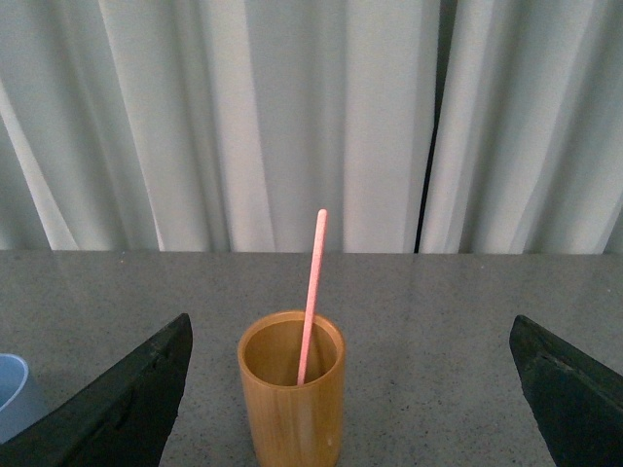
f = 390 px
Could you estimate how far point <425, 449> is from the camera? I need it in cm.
The depth is 35.2cm.

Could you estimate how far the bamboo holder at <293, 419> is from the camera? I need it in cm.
The depth is 27.9cm.

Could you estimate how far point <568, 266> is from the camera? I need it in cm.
The depth is 63.2cm.

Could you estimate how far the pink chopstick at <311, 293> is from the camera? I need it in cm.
The depth is 30.9cm.

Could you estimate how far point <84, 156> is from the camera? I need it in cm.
The depth is 60.2cm.

